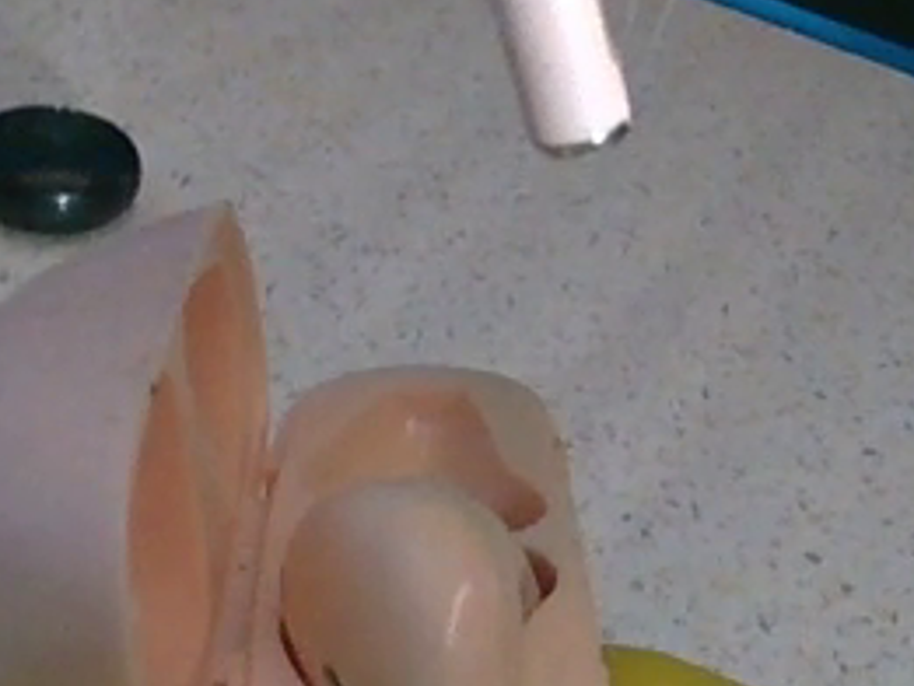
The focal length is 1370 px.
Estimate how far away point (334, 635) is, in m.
0.068
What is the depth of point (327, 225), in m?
0.397
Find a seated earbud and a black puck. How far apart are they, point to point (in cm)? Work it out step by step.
Seated earbud: pixel (411, 589), depth ≈ 6.7 cm
Black puck: pixel (36, 169), depth ≈ 35.9 cm
Gap across the image ≈ 10.3 cm
Depth gap = 35.9 - 6.7 = 29.2 cm
Straight-line distance = √(gap across the image² + depth gap²) = √(10.3² + 29.2²) = 31.0 cm
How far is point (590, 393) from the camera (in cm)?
35.2
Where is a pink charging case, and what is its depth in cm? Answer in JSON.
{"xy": [99, 495], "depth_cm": 6.2}
